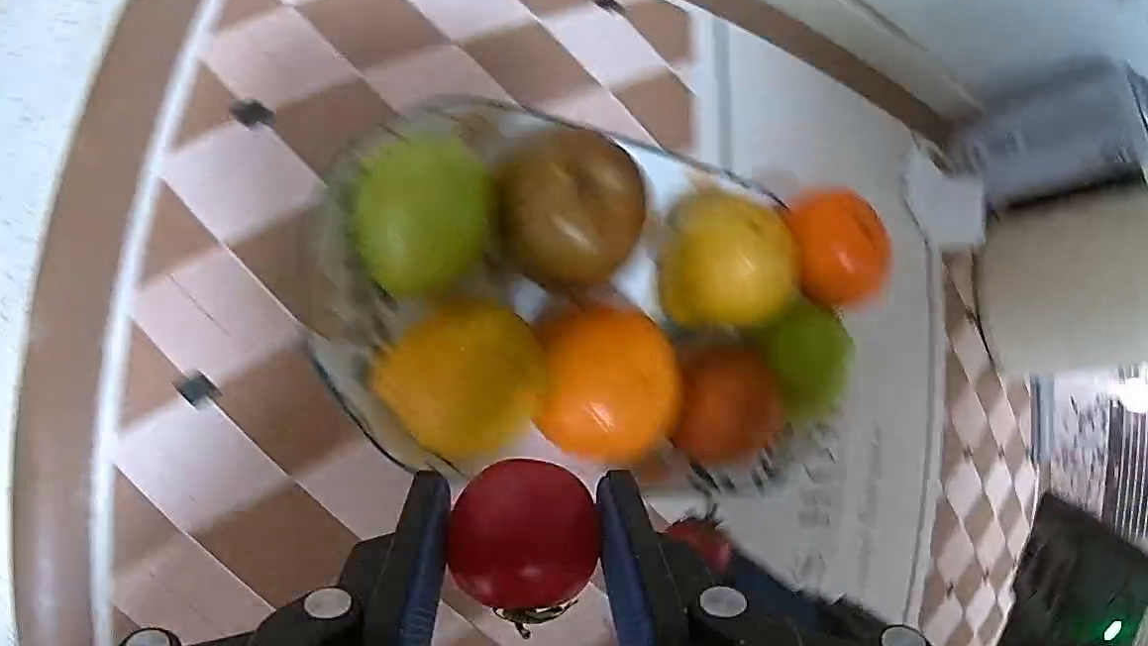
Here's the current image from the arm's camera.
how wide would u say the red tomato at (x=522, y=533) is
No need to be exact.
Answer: 3 cm
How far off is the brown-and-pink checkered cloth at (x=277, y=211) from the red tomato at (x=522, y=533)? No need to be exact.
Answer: 19 cm
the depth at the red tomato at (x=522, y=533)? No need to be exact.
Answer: 11 cm
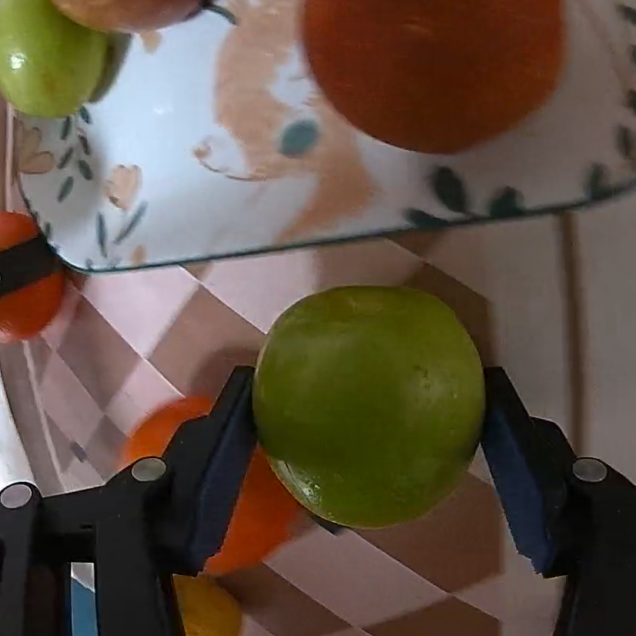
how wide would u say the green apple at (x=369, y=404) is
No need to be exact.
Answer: 5 cm
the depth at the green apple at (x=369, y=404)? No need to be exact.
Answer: 9 cm
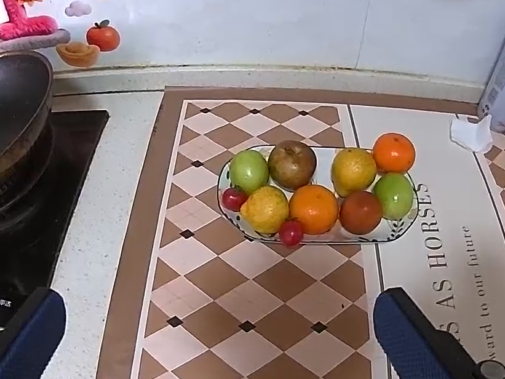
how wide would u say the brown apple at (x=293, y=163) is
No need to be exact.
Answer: 6 cm
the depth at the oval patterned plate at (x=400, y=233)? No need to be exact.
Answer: 44 cm
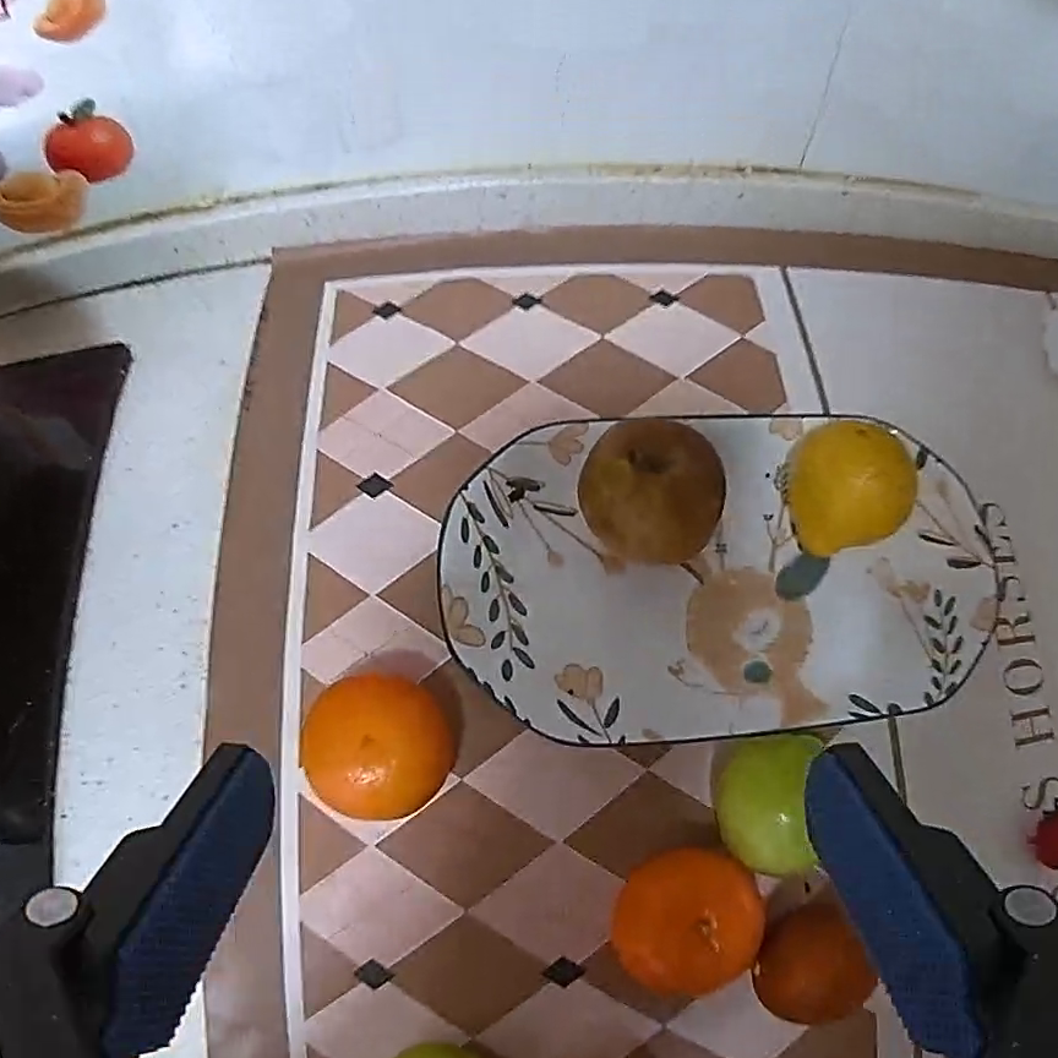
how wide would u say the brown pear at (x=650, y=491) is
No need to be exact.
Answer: 7 cm
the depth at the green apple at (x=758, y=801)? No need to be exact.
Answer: 28 cm
